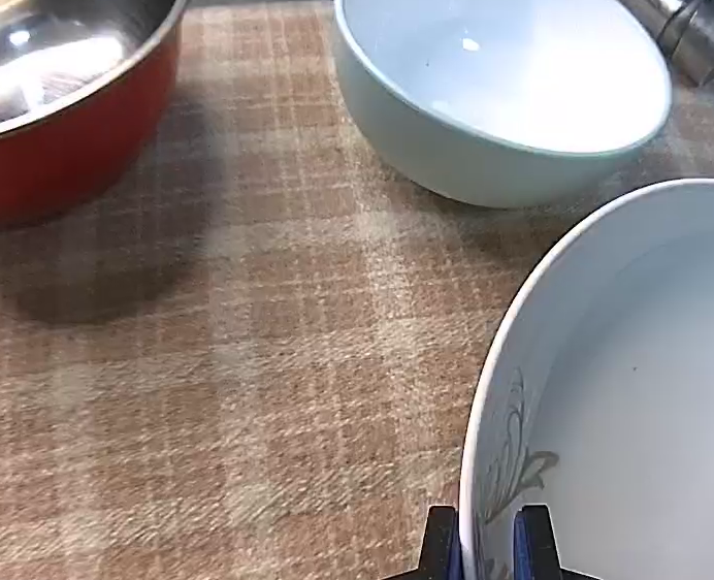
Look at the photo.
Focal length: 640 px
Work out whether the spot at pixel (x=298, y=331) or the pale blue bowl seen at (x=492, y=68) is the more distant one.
Looks like the pale blue bowl seen at (x=492, y=68).

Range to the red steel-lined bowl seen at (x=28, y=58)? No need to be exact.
Close to 20 cm.

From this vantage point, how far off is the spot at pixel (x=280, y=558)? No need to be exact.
It's roughly 16 cm from the lens.

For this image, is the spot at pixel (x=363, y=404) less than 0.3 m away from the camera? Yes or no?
Yes

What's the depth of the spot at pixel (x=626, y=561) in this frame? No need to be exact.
Roughly 13 cm.

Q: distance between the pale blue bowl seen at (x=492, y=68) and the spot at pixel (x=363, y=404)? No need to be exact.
Close to 13 cm.

